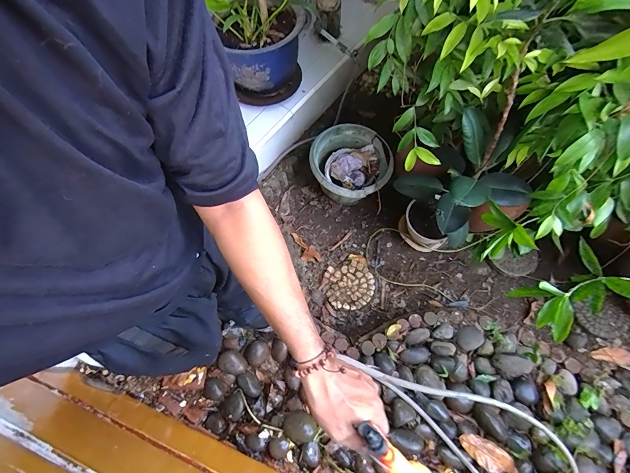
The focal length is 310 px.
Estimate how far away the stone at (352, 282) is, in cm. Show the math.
Edges: (350, 255), (350, 310)
Physical size ≈ 26.6 cm
Apparent size = 310 − 255 = 55 px
Depth = focal length × physical size / apparent size = 310 × 26.6 / 55 = 149.9 cm
